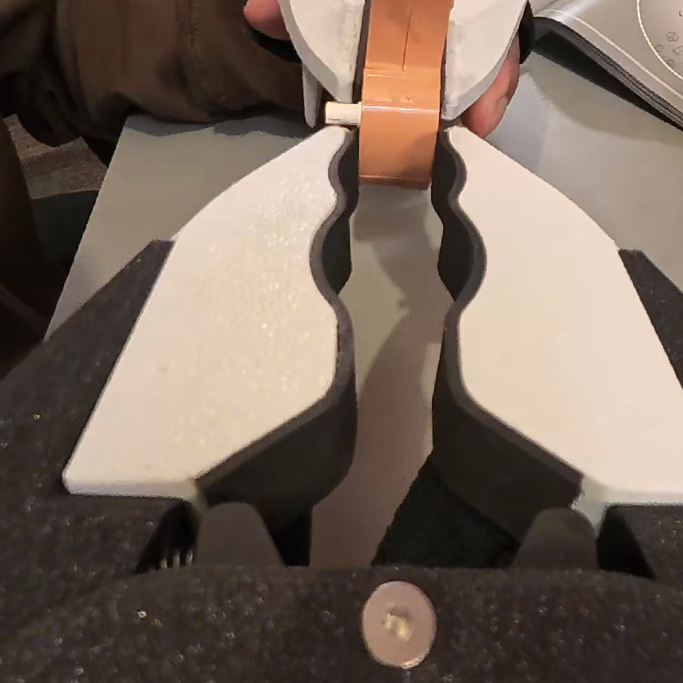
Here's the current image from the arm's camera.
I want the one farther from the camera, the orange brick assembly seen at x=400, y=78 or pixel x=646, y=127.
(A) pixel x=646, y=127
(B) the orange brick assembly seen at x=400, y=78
(A) pixel x=646, y=127
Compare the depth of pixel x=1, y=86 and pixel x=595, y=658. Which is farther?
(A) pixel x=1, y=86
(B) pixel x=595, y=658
(A) pixel x=1, y=86
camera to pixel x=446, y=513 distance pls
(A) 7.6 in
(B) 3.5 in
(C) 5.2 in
(A) 7.6 in
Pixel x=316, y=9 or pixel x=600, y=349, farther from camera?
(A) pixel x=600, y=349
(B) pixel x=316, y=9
(B) pixel x=316, y=9
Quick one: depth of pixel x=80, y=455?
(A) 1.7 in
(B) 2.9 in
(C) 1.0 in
(B) 2.9 in
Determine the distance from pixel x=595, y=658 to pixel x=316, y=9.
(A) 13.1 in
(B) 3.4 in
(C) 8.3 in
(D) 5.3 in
(D) 5.3 in
